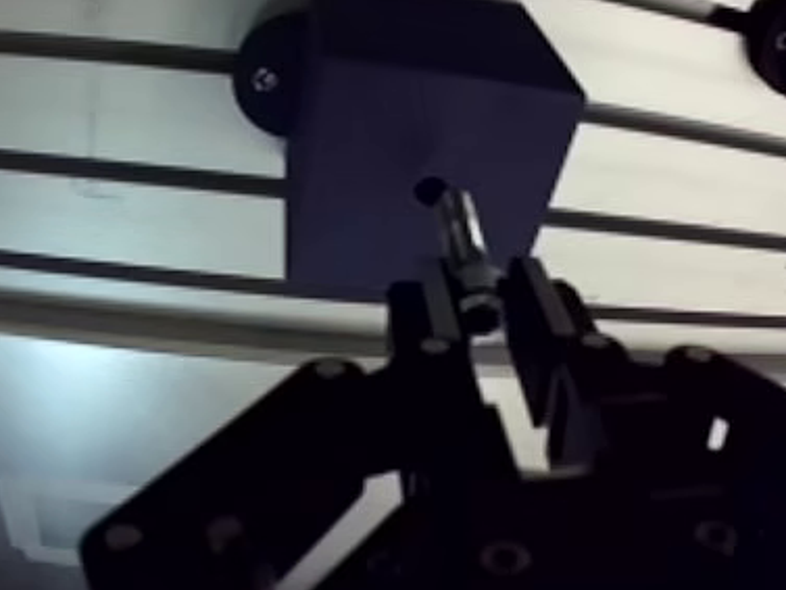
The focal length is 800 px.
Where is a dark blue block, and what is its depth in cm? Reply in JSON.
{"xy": [443, 96], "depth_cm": 21.1}
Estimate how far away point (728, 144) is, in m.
0.310
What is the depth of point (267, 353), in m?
0.347
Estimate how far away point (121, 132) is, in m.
0.289
